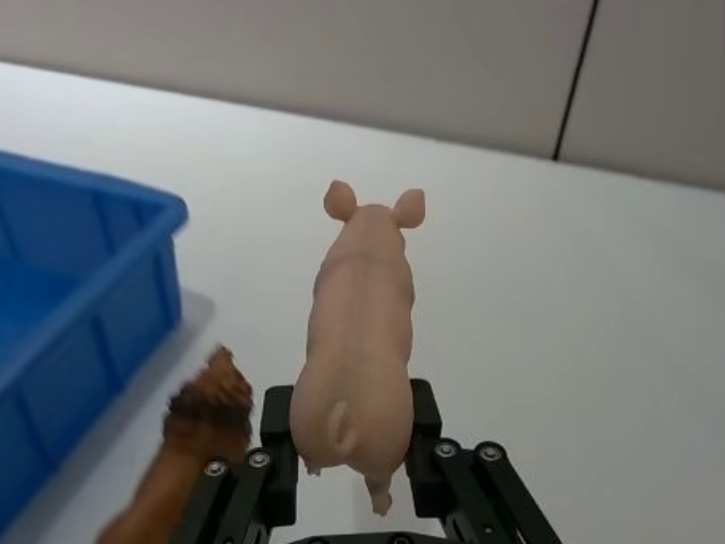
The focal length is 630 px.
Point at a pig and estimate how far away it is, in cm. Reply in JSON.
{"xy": [352, 406], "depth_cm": 15.1}
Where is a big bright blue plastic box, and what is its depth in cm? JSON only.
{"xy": [3, 284], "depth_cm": 36.0}
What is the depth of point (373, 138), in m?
0.516
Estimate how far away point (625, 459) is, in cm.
28.3
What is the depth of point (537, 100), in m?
0.483
